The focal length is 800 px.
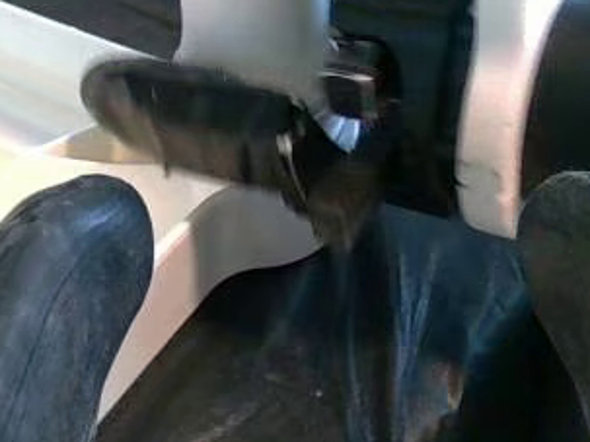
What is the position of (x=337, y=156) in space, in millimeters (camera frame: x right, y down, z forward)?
(9, -14, 168)

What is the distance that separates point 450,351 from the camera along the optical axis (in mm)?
224

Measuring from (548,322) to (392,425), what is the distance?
11.1 cm

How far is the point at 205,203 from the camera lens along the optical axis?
193 mm

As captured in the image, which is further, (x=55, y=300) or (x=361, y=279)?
(x=361, y=279)

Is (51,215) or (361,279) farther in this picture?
(361,279)

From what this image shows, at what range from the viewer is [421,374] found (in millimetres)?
217

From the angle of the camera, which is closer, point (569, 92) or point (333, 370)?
point (569, 92)

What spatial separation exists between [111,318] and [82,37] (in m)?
0.187

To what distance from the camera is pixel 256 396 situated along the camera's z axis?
0.207 meters

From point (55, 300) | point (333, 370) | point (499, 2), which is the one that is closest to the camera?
point (55, 300)

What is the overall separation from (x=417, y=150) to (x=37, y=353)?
0.375 ft

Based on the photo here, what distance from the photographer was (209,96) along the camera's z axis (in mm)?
165

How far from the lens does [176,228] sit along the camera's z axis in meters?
0.189

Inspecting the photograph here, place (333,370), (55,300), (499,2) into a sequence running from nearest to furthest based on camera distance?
(55,300)
(499,2)
(333,370)

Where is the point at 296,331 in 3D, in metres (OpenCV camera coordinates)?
(0.000, 0.030, 0.219)

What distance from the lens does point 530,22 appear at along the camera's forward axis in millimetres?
140

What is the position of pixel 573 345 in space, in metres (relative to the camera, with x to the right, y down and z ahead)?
(0.032, 0.014, 0.092)

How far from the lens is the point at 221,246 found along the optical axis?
0.212 m

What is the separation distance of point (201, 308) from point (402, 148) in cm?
8.2

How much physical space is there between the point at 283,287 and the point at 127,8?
0.510 feet

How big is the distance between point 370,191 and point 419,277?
7.3 centimetres

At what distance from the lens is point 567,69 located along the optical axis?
14.2 centimetres
